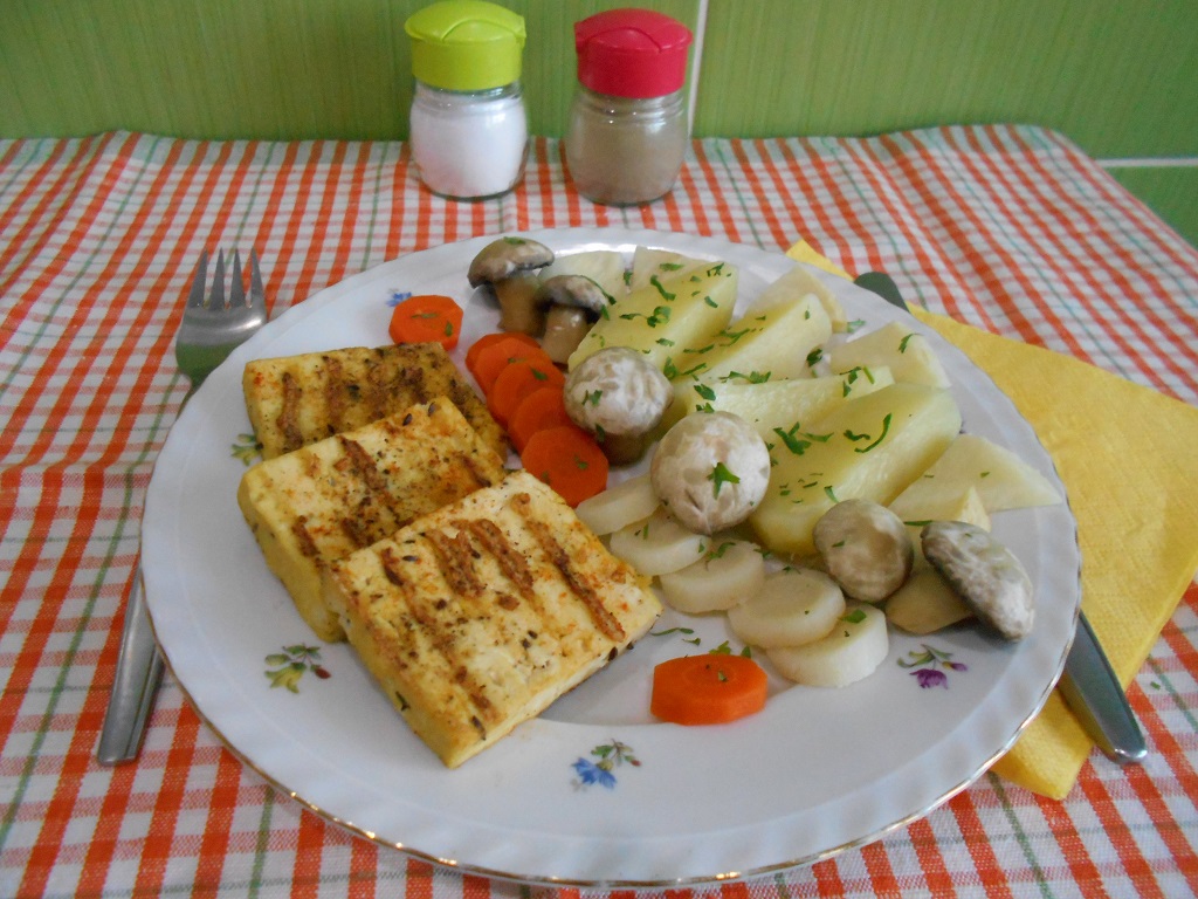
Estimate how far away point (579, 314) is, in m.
0.28
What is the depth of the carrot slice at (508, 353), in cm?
28.5
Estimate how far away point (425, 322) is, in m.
0.29
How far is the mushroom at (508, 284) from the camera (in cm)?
31.0
